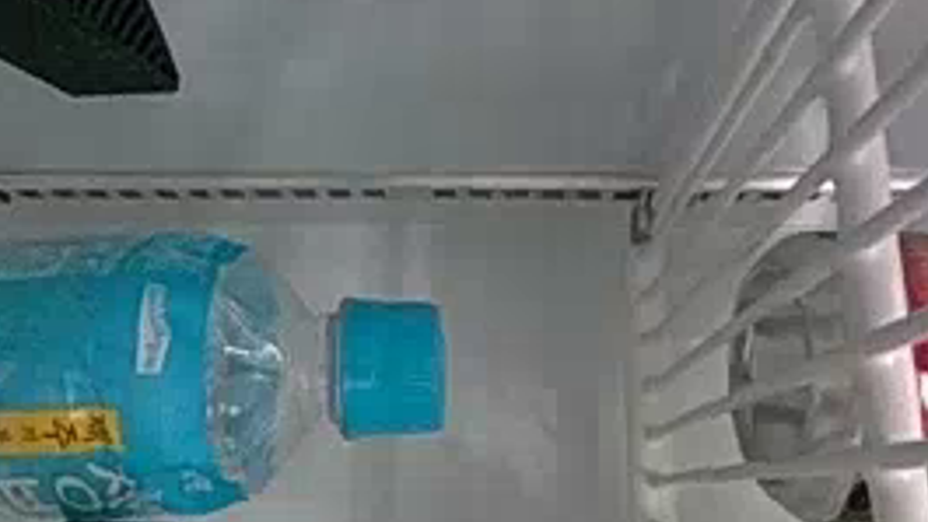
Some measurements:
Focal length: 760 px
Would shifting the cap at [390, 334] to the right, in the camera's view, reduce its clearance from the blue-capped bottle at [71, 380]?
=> No
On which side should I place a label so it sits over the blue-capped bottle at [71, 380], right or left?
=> Left
